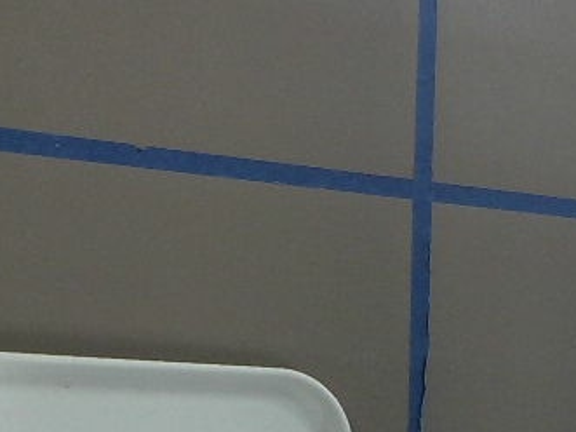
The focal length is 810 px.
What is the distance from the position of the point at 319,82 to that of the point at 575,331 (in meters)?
0.178

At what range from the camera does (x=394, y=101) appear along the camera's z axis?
1.280 ft

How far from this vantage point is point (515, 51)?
0.412 m

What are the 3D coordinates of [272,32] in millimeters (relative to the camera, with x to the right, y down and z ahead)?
(-7, -86, 380)

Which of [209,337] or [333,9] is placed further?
[333,9]

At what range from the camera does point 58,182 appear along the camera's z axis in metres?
0.346

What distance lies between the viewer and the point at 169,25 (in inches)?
14.49

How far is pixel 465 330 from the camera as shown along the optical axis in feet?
1.252

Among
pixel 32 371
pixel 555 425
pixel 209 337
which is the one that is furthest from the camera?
pixel 555 425

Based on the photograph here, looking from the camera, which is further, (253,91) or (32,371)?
(253,91)

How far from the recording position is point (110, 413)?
1.102 feet

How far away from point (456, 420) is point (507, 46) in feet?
0.627

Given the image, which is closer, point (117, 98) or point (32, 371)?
point (32, 371)

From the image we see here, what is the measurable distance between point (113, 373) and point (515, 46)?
9.99 inches

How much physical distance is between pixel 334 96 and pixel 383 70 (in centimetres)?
3.0

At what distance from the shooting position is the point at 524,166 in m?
0.403

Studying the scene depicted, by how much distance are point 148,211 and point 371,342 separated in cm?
11.5

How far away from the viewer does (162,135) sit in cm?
36.0

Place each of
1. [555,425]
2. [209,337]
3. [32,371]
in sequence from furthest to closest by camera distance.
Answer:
1. [555,425]
2. [209,337]
3. [32,371]

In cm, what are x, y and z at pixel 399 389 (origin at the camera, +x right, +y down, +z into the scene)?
(5.1, 7.9, 36.9)

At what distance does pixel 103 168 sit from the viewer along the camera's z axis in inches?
13.85

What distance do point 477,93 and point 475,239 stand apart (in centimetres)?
7.5

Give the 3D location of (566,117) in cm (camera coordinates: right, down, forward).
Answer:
(14.7, -5.2, 41.4)
